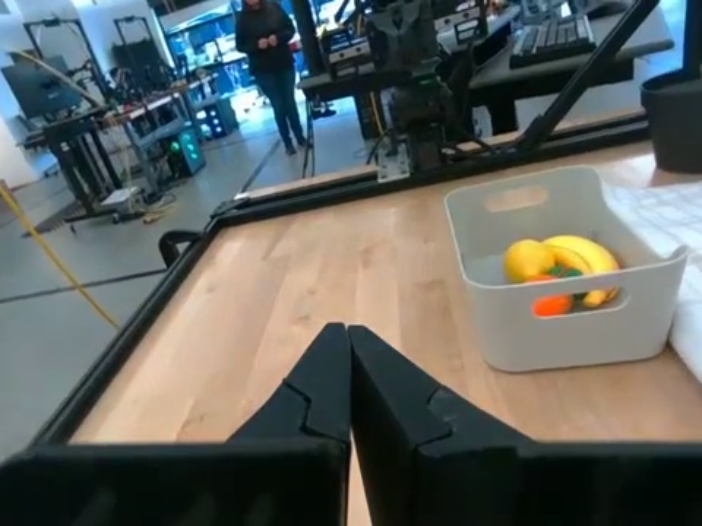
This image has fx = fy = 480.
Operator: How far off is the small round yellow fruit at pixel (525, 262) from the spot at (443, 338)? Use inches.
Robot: Close to 4 in.
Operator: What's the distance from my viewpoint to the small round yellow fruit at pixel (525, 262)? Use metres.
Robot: Roughly 0.43 m from the viewpoint.
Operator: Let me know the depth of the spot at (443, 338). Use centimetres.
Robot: It's roughly 42 cm from the lens.
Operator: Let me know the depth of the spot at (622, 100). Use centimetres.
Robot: Maybe 87 cm.
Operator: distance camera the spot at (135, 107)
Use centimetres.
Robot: I'd say 487 cm.
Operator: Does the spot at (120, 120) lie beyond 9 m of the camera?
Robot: No.
